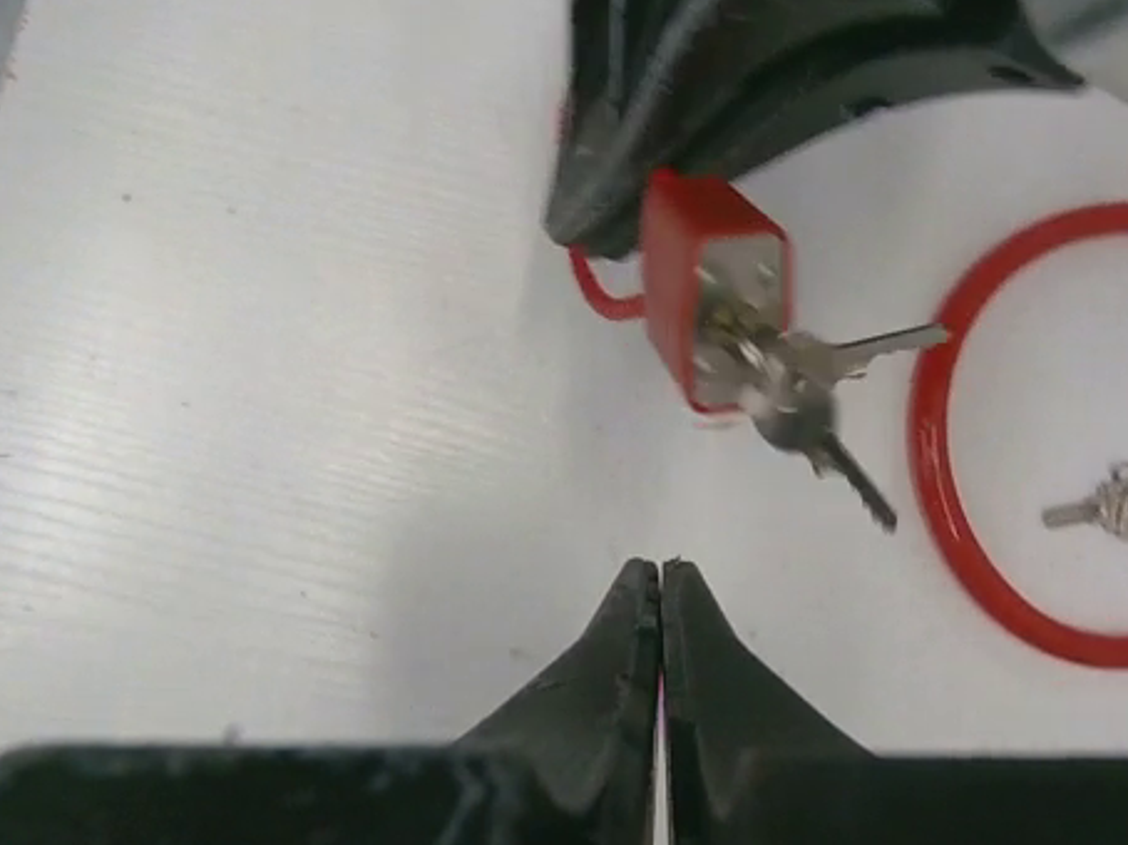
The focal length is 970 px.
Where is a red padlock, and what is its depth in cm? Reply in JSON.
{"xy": [714, 252], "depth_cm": 15.5}
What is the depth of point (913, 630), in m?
0.34
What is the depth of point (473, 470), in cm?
30.5
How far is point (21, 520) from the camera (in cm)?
27.4
